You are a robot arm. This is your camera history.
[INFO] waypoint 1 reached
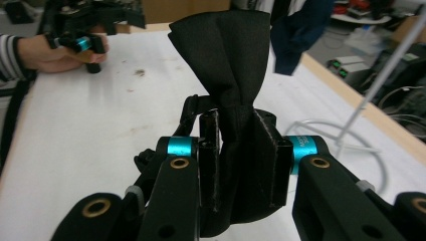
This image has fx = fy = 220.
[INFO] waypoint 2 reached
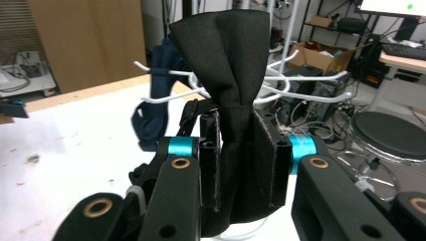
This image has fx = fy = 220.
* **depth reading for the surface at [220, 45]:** 10.1 centimetres
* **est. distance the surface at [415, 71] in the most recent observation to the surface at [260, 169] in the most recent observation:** 131.8 centimetres
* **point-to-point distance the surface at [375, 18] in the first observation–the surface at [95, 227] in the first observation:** 328.8 centimetres
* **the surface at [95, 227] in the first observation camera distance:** 4.9 centimetres
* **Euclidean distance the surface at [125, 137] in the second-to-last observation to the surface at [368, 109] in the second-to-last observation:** 43.6 centimetres
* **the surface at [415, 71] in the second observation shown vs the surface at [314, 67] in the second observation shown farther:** the surface at [314, 67] in the second observation shown
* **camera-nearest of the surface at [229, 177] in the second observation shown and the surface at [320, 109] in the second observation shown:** the surface at [229, 177] in the second observation shown
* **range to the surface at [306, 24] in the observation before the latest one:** 17.4 centimetres
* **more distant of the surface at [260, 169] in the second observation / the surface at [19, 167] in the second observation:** the surface at [19, 167] in the second observation
